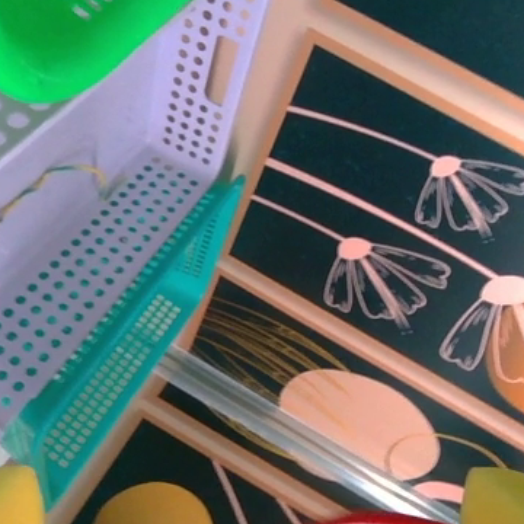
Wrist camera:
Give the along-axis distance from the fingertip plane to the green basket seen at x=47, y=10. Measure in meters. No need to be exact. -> Still 0.18 m.
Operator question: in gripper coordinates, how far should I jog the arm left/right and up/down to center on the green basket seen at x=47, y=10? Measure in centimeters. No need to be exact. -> Shift 8 cm left and 7 cm up.
